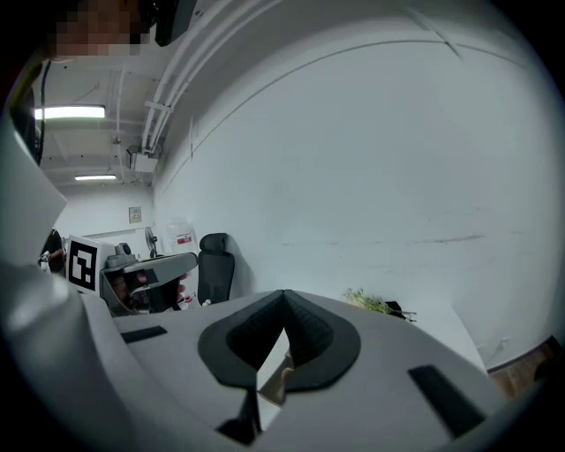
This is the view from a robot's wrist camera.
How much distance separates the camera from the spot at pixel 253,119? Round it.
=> Around 80cm
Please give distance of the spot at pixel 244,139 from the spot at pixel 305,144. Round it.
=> Around 52cm
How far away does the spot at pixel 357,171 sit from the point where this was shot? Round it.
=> Around 52cm
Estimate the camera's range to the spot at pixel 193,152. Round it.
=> Around 138cm
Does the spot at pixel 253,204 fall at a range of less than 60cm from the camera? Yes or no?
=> No
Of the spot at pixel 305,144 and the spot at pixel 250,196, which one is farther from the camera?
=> The spot at pixel 250,196
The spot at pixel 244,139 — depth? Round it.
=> Around 86cm
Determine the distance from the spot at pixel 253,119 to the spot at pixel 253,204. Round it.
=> Around 63cm
